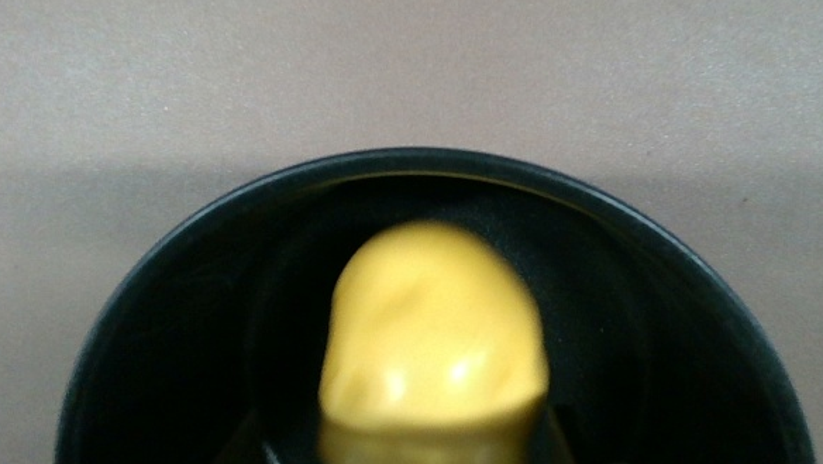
### how far left or right do the fingers have to go to be in line with the potato located at (433, 363)
(in centimetres)
0.9 right

### Need the vertical delta between the gripper's pointing axis and the potato located at (433, 363) in tool coordinates. (in centimetres)
3.0 up

